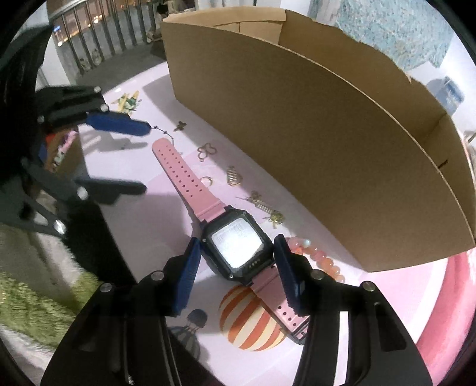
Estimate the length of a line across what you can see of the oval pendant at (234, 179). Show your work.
True size ≈ 1.9 cm
Edges: (227, 170), (239, 185)
Apparent size = √((239 − 227)² + (185 − 170)²) = 19 px
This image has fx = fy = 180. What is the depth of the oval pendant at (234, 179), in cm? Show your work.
Distance from the camera = focal length × true size / apparent size = 180 × 1.9 / 19 = 18.0 cm
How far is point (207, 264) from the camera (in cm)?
14.0
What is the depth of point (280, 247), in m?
0.105
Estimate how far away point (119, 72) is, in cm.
115.1
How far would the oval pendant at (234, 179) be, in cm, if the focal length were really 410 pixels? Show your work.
Distance from the camera = focal length × true size / apparent size = 410 × 1.9 / 19 = 41.0 cm
